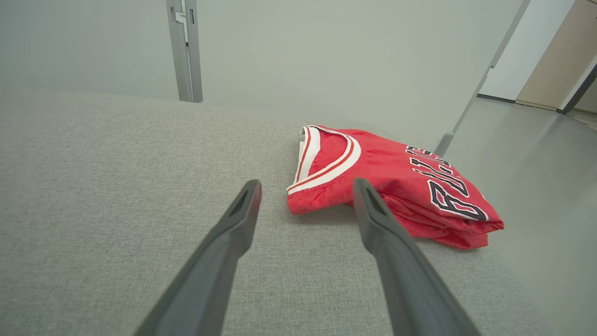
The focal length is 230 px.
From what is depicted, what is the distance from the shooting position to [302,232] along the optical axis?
0.757ft

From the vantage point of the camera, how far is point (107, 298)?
0.16m

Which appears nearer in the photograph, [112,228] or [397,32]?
[112,228]

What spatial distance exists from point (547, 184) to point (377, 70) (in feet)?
4.78

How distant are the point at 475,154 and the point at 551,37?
2.60 metres

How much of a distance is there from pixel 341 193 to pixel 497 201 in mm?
1361

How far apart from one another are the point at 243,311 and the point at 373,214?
0.470 ft

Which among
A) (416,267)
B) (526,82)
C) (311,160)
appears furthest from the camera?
(526,82)

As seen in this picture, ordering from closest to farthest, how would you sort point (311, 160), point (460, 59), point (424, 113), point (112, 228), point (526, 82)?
point (112, 228)
point (311, 160)
point (460, 59)
point (424, 113)
point (526, 82)

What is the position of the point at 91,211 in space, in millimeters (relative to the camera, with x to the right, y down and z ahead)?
(-190, 39, 206)

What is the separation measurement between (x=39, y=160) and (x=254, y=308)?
0.944ft

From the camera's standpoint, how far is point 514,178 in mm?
1396

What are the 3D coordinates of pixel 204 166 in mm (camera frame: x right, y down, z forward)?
(-113, -2, 279)

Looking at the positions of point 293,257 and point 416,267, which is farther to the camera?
point 293,257

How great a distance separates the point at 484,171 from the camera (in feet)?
4.62

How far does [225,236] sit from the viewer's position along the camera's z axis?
77 mm

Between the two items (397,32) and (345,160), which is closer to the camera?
(345,160)

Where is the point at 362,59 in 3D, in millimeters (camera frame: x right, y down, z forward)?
(204, -349, 734)

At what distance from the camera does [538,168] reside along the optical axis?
153.7 centimetres

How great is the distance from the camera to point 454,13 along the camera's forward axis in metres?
0.68

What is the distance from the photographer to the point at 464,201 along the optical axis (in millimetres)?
233

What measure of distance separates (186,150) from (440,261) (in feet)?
1.05

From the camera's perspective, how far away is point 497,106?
2.85 meters
